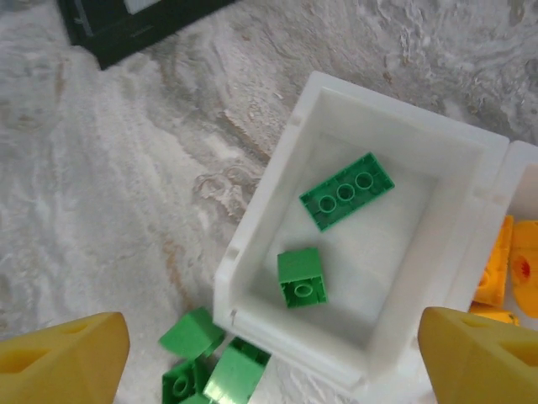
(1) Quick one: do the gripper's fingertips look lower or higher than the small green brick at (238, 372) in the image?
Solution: higher
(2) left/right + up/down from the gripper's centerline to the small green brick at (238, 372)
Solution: 0.02 m to the left / 0.13 m down
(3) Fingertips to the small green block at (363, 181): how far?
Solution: 0.18 m
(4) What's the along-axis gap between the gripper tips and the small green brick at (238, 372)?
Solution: 0.09 m
